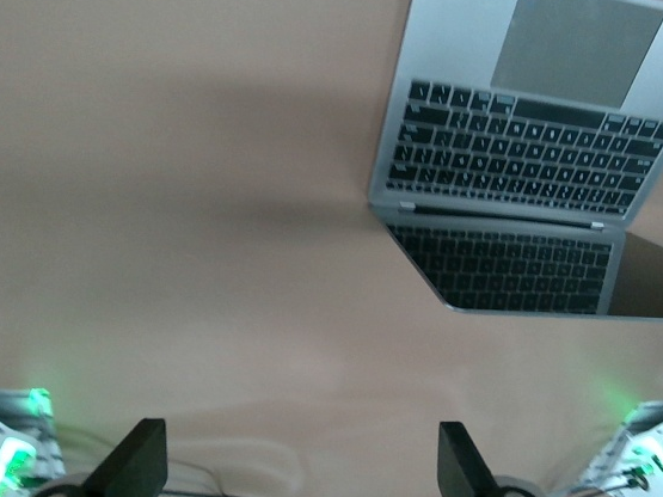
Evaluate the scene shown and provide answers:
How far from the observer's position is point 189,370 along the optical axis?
0.527 metres

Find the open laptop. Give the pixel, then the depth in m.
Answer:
(521,166), 0.447 m

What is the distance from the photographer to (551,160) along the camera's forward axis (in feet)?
1.468

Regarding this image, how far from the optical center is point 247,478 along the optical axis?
2.128ft

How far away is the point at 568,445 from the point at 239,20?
2.496 ft

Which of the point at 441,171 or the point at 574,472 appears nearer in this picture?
the point at 441,171

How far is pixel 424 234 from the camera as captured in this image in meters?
0.390

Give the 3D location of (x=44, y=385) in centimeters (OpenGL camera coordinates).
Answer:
(-31.9, -15.2, -50.9)

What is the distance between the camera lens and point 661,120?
443 mm

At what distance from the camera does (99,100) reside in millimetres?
365

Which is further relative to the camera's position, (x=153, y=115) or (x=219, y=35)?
(x=153, y=115)

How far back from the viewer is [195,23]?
1.136 feet

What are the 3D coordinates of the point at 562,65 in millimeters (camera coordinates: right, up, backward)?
(200, 159, -400)

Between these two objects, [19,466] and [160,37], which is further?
[19,466]

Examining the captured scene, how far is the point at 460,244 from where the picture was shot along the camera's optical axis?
0.380m

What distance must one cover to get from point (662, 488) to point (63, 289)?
88.2 centimetres

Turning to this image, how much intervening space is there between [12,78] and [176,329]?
0.270 metres

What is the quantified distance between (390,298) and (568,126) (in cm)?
24.5
